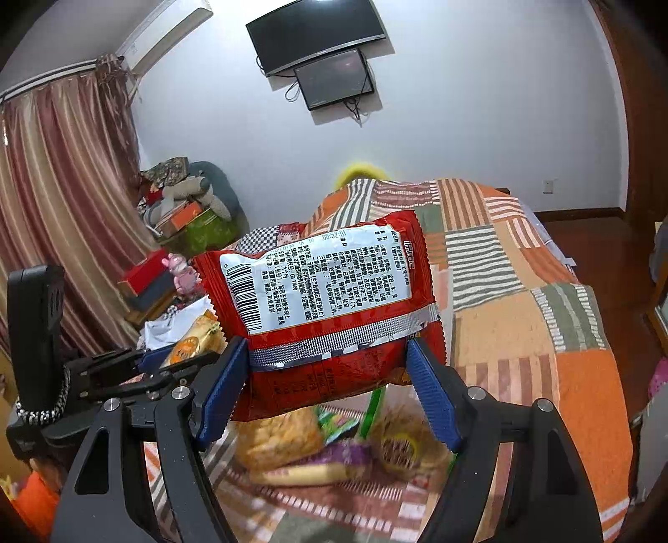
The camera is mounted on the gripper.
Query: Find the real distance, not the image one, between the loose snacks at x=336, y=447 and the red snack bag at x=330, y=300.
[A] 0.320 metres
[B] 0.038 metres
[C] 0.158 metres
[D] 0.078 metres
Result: C
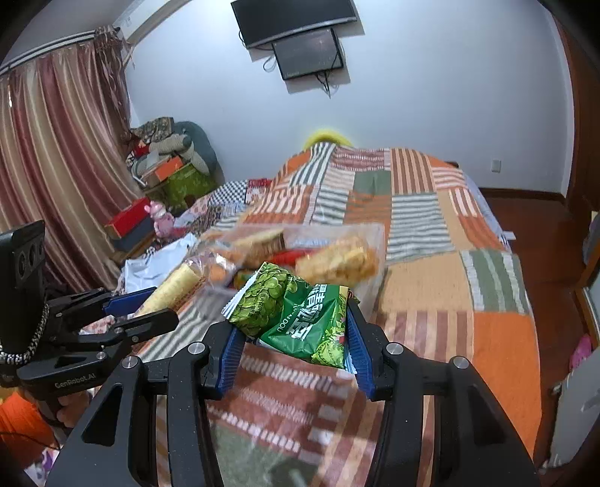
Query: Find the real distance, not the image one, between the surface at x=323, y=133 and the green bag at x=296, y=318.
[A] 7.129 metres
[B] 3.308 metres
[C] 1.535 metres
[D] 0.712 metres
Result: C
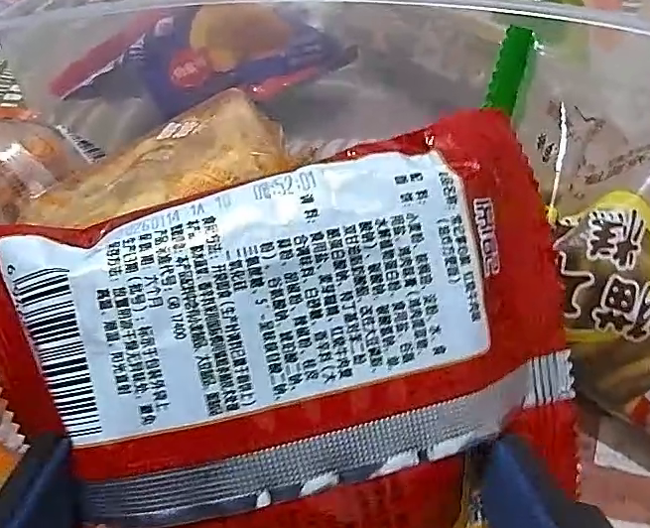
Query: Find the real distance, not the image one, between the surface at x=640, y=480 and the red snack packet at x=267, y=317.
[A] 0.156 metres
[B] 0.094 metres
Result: B
